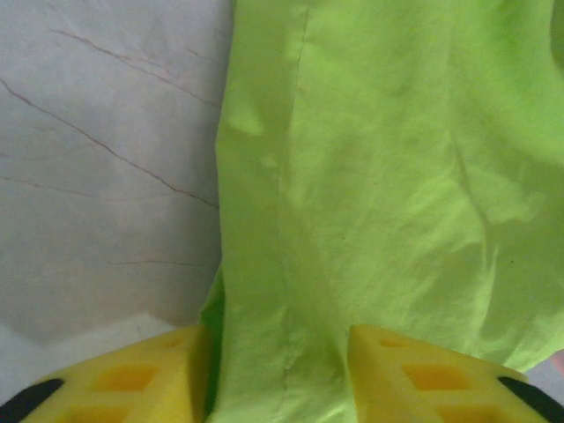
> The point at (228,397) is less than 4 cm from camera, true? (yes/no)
no
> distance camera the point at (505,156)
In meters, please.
0.146 m
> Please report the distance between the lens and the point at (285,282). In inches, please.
3.5 in
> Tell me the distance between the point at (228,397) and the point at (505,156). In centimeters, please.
14.3 cm
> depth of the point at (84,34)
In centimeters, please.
7.4 cm
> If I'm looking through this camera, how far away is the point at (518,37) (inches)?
5.4 in
